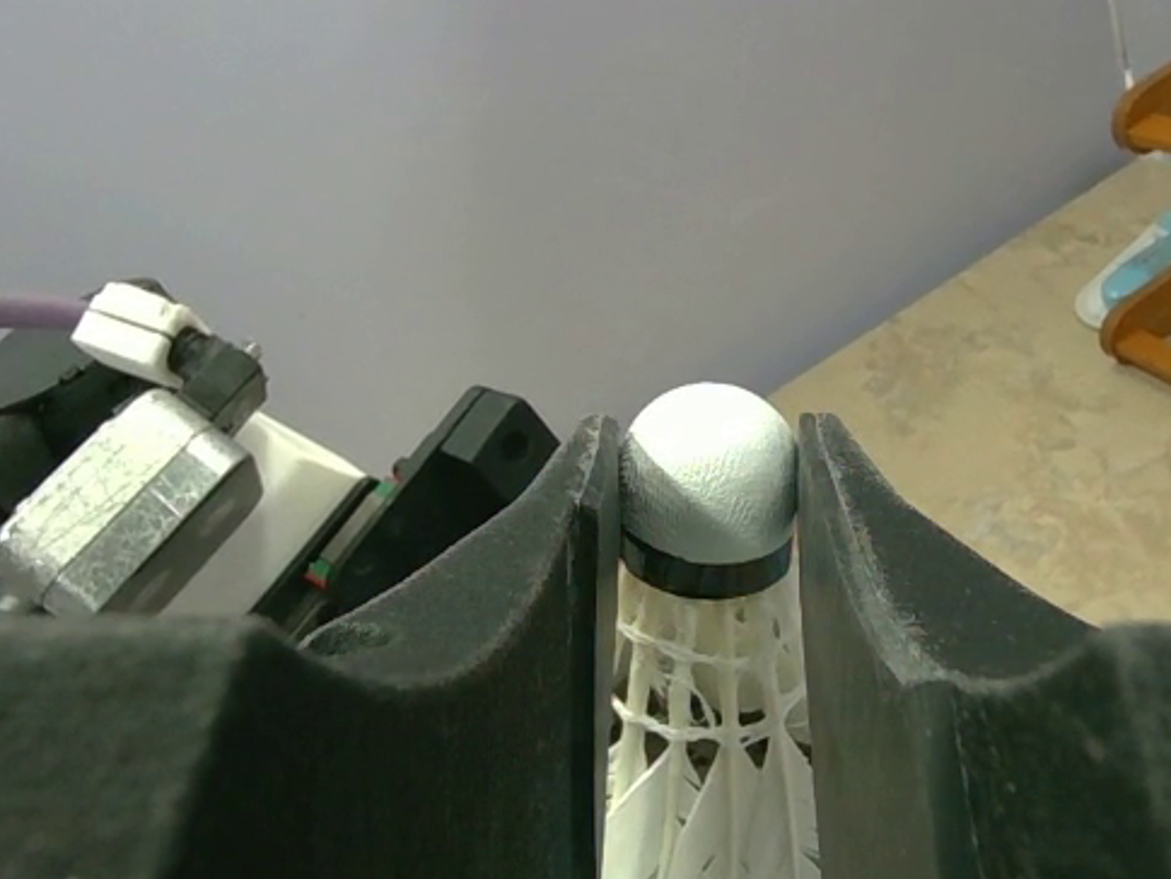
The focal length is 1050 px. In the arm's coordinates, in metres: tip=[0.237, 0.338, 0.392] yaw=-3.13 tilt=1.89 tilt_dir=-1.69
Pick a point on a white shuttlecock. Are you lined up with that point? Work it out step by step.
White shuttlecock: pixel (713, 786)
Where the gripper would land if lowered straight down: (710, 432)
Offset right in the picture ≈ -0.016 m
Offset up in the picture ≈ -0.025 m
Picture right, in the arm's axes = (cos(yaw), sin(yaw)) = (cos(-3.13), sin(-3.13)) = (-1.000, -0.012)
Picture up, in the arm's axes = (-sin(yaw), cos(yaw)) = (0.012, -1.000)
Move = offset right · picture right + offset up · picture up = -0.016 · (-1.000, -0.012) + (-0.025) · (0.012, -1.000) = (0.016, 0.025) m
Goal = tip + move = (0.237, 0.338) + (0.016, 0.025) = (0.253, 0.363) m
Distance to move = √(0.016² + 0.025²) = 0.030 m
Lined up (within 0.02 m)? 0.030 ≥ 0.02, so no
